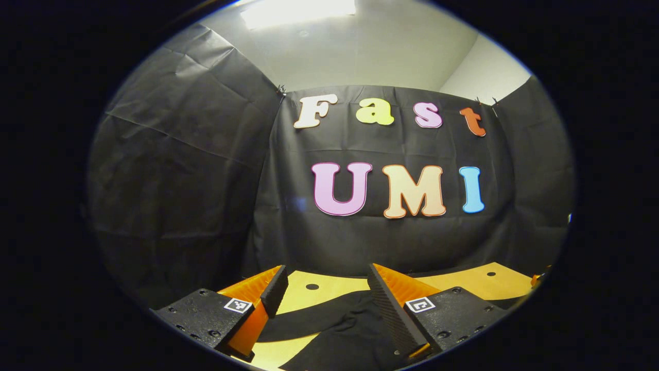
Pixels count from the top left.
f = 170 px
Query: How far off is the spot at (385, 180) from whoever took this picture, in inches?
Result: 29.9 inches
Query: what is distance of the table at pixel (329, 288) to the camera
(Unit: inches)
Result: 20.5 inches
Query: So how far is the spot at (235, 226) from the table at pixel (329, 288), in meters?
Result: 0.538 meters
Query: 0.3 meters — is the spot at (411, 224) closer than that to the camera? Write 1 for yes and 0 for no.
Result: 0
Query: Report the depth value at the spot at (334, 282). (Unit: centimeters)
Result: 58.0 centimeters
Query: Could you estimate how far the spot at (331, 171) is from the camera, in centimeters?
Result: 83.3 centimeters
